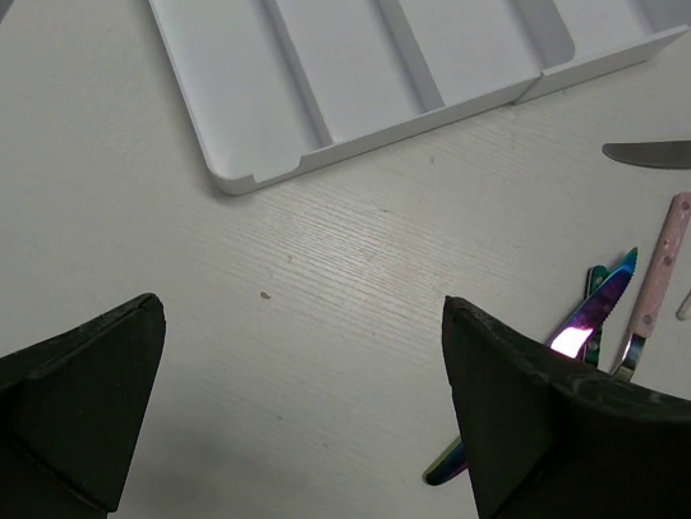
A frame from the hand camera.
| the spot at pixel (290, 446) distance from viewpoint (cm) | 32.2 |
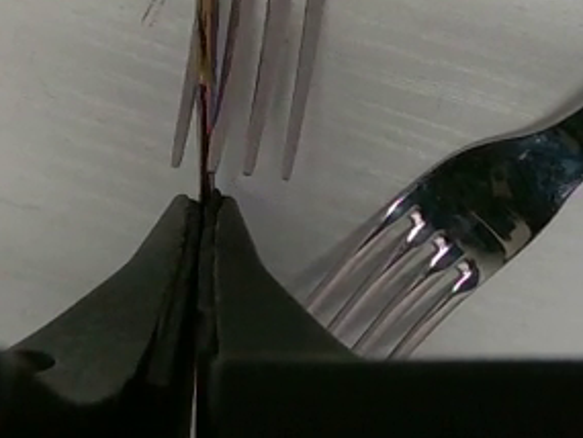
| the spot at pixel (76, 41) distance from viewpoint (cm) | 15.3 |
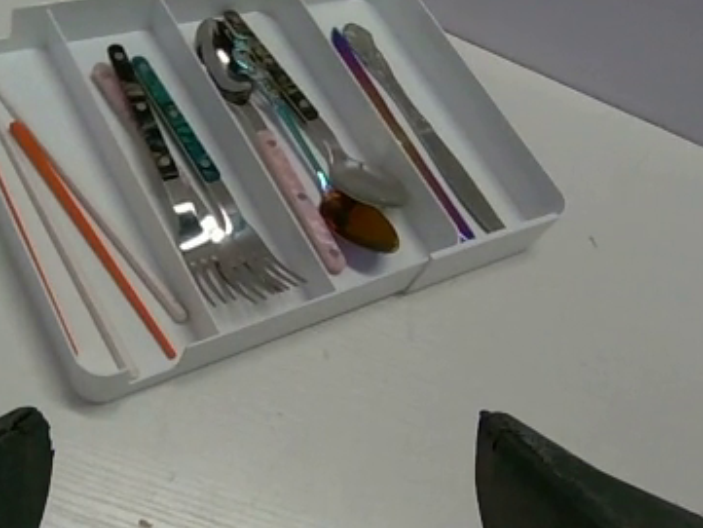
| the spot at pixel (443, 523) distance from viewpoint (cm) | 44.0 |
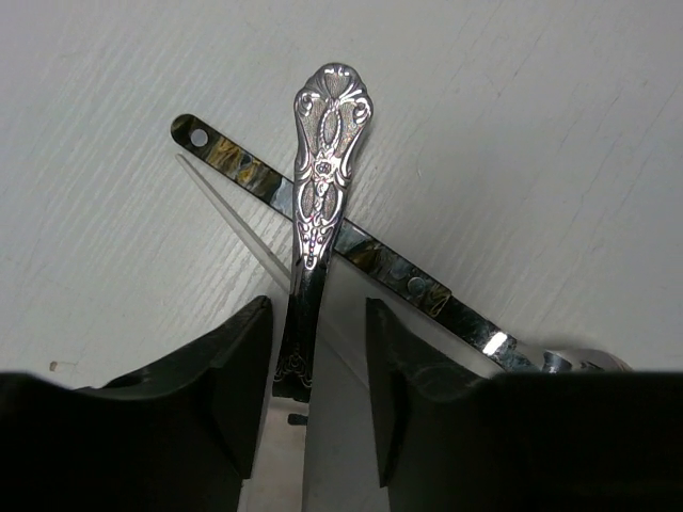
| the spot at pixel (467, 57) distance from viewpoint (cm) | 15.5 |
